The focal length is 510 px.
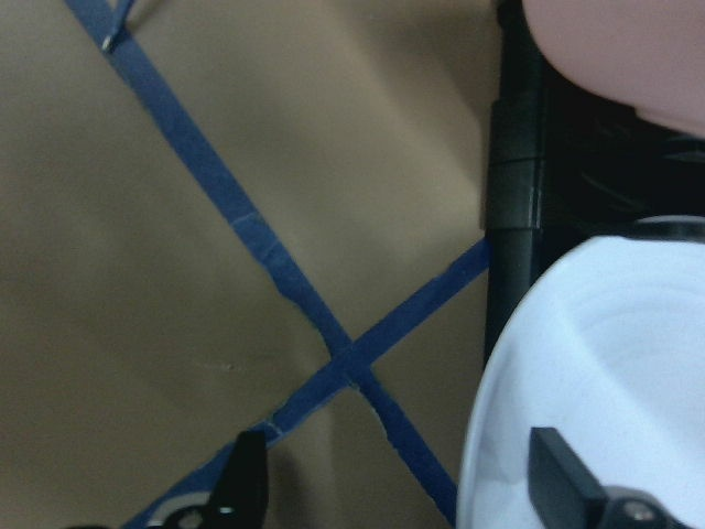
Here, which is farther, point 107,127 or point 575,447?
point 575,447

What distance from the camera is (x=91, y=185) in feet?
0.485

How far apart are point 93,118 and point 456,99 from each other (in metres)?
0.118

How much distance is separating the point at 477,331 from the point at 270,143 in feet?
0.320

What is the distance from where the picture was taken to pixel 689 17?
0.091 m

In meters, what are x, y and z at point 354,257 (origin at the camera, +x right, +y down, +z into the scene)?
(0.000, -0.003, 0.171)

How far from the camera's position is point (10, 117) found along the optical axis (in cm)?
14.1

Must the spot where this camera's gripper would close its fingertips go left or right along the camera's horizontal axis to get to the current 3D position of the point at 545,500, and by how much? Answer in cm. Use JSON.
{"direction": "right", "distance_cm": 3.8}

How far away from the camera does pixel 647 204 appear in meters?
0.166

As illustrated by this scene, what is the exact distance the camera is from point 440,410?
181 mm

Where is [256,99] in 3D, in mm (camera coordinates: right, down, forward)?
(-31, -53, 161)

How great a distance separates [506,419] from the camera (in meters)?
0.158

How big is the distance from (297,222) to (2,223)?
0.272ft

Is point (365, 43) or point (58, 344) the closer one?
point (58, 344)

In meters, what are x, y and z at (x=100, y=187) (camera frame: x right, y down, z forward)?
(-0.074, -0.023, 0.149)

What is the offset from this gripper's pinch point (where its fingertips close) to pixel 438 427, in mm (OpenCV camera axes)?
(17, -1, 21)

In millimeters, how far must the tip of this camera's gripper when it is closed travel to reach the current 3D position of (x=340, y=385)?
27

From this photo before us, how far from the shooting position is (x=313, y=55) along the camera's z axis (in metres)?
0.166

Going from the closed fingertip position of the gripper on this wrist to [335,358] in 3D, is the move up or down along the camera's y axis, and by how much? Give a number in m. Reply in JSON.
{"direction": "up", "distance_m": 0.027}

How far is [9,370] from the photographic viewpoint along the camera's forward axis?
0.466 ft

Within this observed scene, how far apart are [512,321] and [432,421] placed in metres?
0.055

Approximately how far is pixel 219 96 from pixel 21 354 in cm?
9.4

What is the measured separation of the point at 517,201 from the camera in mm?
170

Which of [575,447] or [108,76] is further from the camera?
[575,447]
